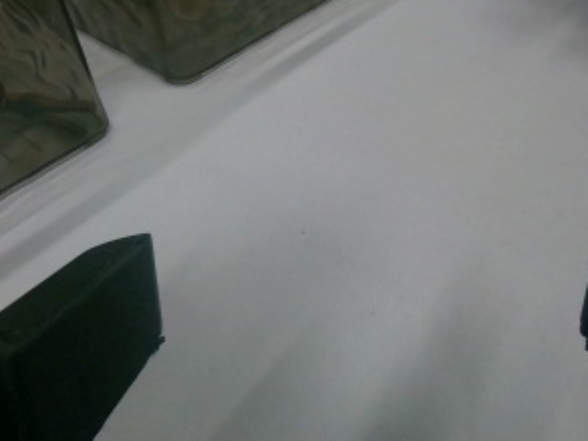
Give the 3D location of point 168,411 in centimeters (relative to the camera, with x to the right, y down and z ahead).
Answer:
(-3.5, 5.4, 12.6)

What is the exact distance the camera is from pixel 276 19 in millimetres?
241

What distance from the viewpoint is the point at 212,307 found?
0.146 metres

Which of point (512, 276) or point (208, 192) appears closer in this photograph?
point (512, 276)

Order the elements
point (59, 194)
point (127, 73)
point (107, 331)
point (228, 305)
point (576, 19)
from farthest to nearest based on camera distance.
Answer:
point (576, 19) > point (127, 73) > point (59, 194) > point (228, 305) > point (107, 331)

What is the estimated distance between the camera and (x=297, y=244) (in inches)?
6.37

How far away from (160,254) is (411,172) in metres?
0.107

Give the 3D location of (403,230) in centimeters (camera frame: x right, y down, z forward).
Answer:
(4.3, 0.4, 16.7)

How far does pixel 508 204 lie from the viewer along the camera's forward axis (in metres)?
0.176

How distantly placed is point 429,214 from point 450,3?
18.7 centimetres

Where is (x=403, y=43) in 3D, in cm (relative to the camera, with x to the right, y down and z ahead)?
(6.4, -10.3, 24.9)

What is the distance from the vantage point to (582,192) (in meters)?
0.181

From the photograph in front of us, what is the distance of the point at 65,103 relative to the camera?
17.1 centimetres

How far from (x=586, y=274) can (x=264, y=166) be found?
133 mm

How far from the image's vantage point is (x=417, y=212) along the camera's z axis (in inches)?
6.77

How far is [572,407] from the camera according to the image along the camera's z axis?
0.127m

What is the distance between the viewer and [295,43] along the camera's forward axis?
24.4 cm

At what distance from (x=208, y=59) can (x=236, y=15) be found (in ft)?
0.084

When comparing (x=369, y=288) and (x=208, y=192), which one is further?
(x=208, y=192)

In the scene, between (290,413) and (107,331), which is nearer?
(107,331)

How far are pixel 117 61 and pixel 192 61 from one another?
0.044 metres

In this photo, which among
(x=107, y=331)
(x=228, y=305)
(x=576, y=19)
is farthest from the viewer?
(x=576, y=19)

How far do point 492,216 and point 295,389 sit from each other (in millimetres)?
104
